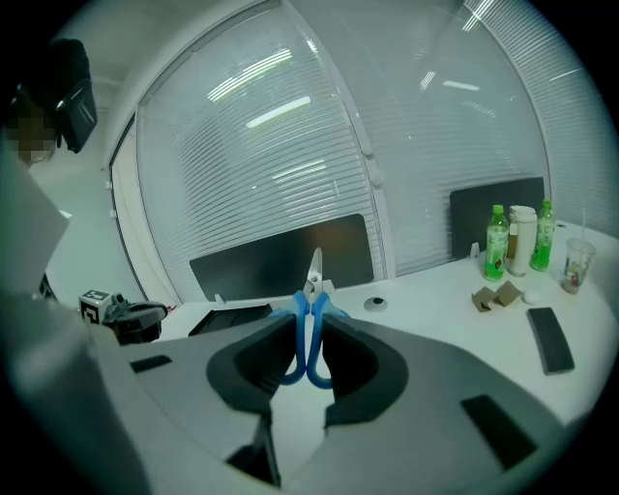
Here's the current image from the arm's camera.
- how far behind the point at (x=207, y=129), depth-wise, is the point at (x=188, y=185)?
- The point at (x=188, y=185) is farther by 87 mm.
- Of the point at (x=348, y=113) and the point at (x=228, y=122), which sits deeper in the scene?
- the point at (x=228, y=122)
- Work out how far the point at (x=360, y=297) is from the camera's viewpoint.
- Close to 442 mm.
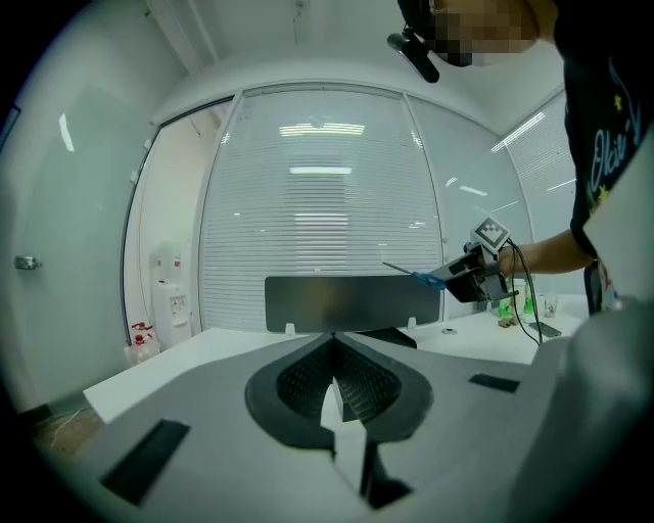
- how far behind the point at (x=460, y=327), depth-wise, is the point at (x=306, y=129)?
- The point at (x=306, y=129) is farther by 178 mm.
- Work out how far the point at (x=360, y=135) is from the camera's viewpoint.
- Close to 745 mm.
